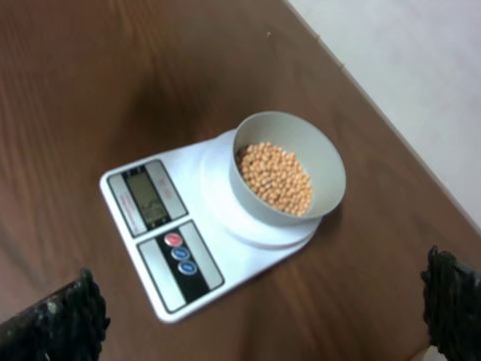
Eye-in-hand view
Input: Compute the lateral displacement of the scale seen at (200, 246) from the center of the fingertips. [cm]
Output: For the scale seen at (200, 246): 4.9 centimeters left.
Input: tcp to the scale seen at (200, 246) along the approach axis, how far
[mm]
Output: 175 millimeters forward.
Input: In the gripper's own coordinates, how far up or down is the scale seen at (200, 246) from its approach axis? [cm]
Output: It's 11.0 centimeters down in the gripper's frame.
